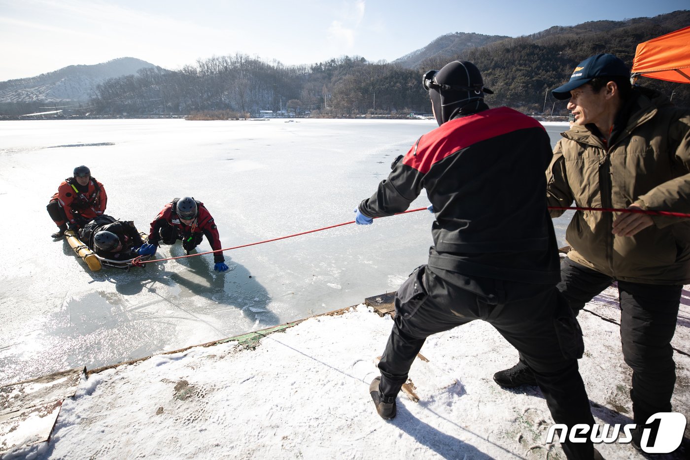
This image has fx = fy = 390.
Question: Estimate the true distance between the spot at [490, 141] and the navy baseball cap at [592, 72]. Measure in m. Round it.
Answer: I'd say 0.6 m.

Question: Which lies at the greater depth: the navy baseball cap or the spot at [225, 375]?
Answer: The spot at [225, 375] lies farther out.

Question: how far away is the black boot at [382, 401] from the camera in this shot
Measure in m. Round it.
Answer: About 1.6 m from the camera.

Question: How distant is the spot at [261, 374] from the black sneaker at [515, 377] (m)? Round it.
Answer: Around 1.2 m, point to point.

